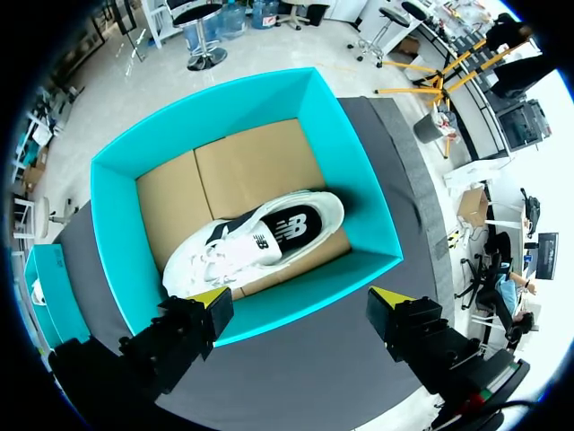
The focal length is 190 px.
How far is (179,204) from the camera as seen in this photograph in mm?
283

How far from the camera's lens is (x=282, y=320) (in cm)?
17.9

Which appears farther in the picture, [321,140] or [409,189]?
[409,189]

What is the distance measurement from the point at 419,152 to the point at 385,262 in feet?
1.23

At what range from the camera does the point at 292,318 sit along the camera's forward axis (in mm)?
181

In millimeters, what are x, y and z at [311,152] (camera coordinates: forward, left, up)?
(338, -19, 129)

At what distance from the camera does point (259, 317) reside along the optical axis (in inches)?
7.90

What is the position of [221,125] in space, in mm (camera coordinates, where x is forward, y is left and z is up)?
(263, 133, 158)

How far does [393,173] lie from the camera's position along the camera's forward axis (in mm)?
383

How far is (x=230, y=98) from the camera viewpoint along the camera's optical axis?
8.20 inches

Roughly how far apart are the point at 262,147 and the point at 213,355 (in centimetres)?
41.9

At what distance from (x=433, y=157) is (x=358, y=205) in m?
1.75

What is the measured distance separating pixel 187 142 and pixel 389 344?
0.36 meters

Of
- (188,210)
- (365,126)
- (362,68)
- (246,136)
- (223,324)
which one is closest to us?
(223,324)

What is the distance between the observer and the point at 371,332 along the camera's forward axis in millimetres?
350

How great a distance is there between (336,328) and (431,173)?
65.87 inches

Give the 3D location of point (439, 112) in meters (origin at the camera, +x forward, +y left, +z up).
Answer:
(1.023, -1.117, 0.873)

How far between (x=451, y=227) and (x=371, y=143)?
1.68 meters

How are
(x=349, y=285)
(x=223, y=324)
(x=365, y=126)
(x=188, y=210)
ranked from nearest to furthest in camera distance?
1. (x=223, y=324)
2. (x=349, y=285)
3. (x=188, y=210)
4. (x=365, y=126)

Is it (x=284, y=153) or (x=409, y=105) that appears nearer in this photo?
(x=284, y=153)

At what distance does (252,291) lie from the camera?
0.30m

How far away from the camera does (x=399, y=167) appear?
1.278 feet

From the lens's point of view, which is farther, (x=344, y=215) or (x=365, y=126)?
(x=365, y=126)
